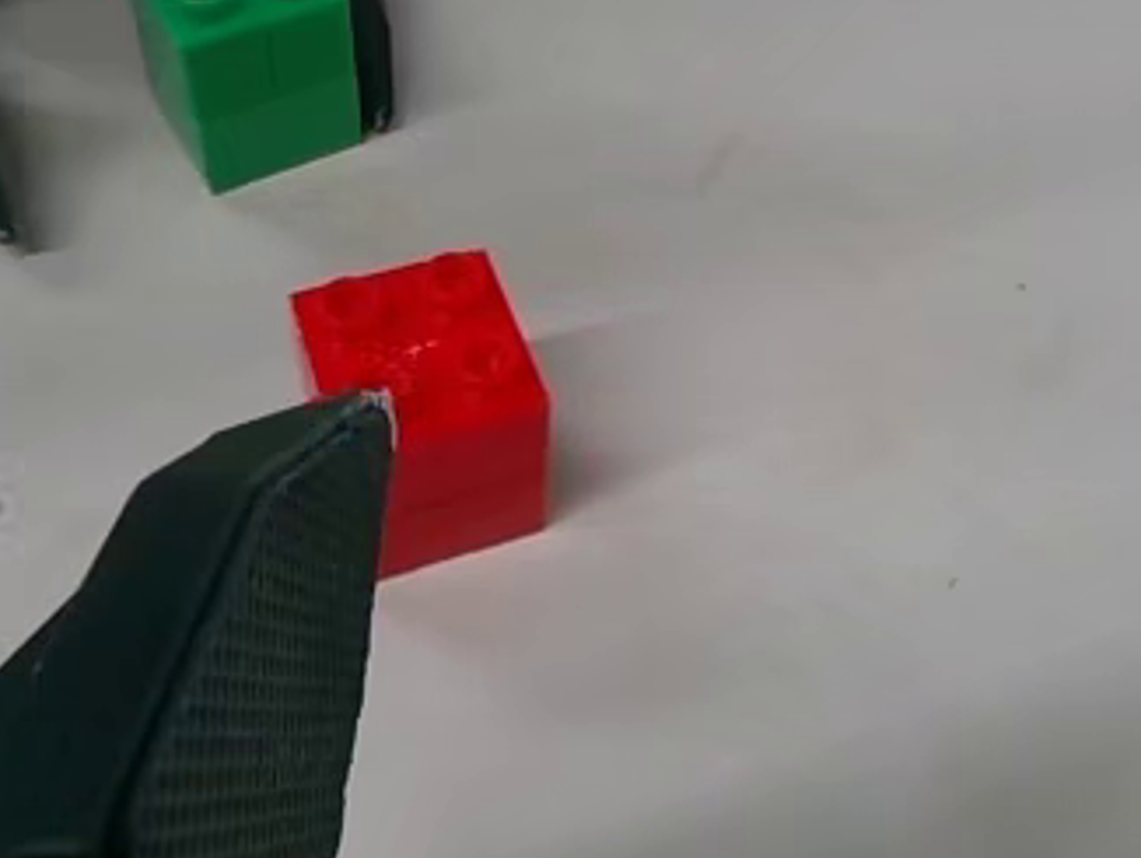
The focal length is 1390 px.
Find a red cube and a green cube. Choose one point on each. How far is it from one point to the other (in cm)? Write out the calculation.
Red cube: pixel (428, 334), depth ≈ 19.6 cm
Green cube: pixel (243, 12), depth ≈ 23.5 cm
Difference in the image plane ≈ 6.6 cm
Depth difference = 23.5 - 19.6 = 3.9 cm
Straight-line distance = √(difference in the image plane² + depth difference²) = √(6.6² + 3.9²) = 7.7 cm
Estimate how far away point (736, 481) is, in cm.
22.6
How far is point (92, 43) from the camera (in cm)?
27.0
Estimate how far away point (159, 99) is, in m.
0.258
